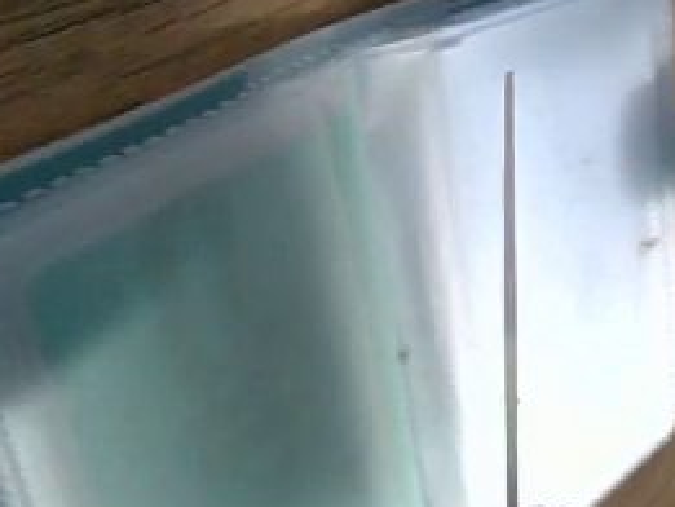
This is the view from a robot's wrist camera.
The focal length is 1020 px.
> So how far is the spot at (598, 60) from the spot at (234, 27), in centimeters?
Somewhere around 6.5 cm.
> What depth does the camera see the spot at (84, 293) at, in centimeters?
11.1 cm.
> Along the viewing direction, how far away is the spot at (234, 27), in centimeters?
Roughly 13.2 cm.
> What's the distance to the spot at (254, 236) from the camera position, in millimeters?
Around 127 mm.
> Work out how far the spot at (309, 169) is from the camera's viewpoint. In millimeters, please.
About 131 mm from the camera.
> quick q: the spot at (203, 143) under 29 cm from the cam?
yes
